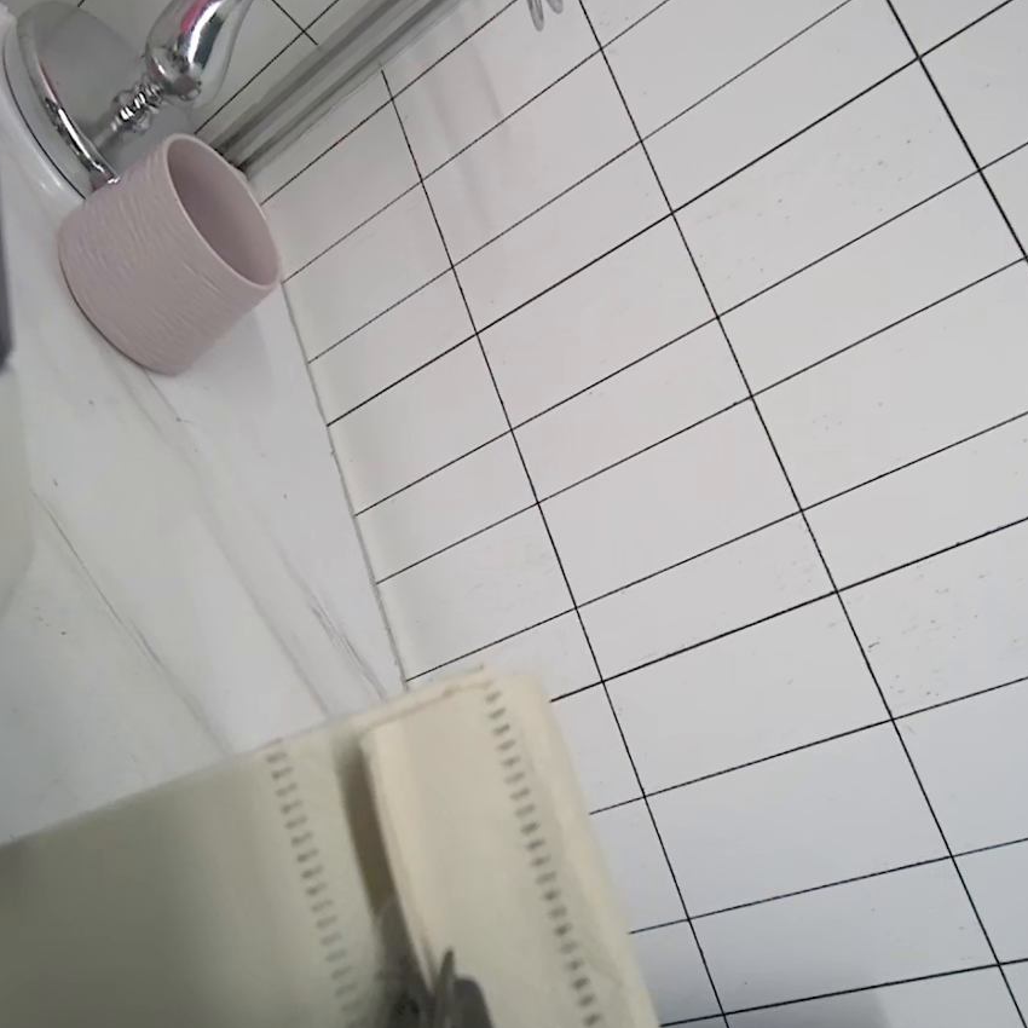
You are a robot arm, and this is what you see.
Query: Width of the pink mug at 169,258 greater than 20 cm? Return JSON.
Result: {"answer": false}
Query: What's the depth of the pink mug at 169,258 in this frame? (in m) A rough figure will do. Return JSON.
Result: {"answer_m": 0.43}
